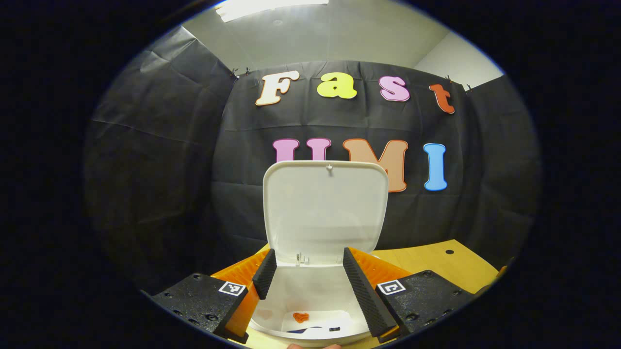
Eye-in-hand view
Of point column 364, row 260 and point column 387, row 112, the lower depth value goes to point column 364, row 260.
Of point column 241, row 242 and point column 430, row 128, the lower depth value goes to point column 430, row 128.
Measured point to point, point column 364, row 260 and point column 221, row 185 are 86.6 cm apart.
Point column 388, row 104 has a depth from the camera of 68.9 cm.
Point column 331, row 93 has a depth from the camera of 74.2 cm.
